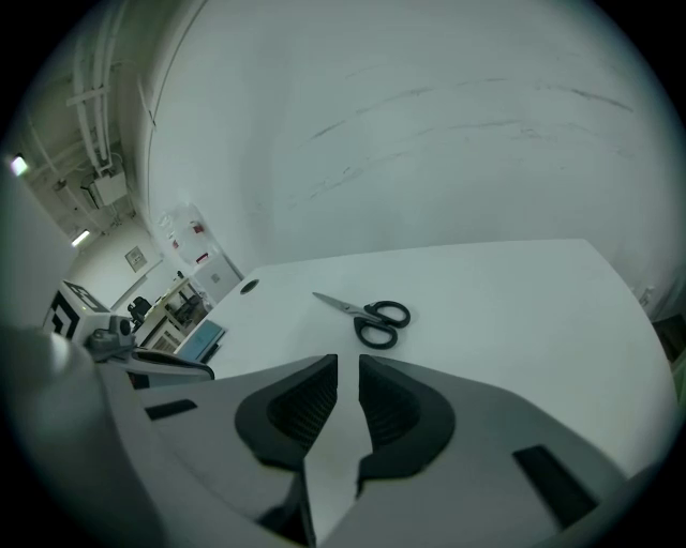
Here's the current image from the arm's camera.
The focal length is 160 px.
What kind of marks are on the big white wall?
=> Dark curved scuff streaks
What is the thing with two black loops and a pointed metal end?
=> It is a pair of scissors with black handles.
What's the extra depth of the point at <235, 358> beyond the point at <244, 377>?
=> 0.165 m
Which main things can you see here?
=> Scissors, a white table, a white wall, gripper jaws
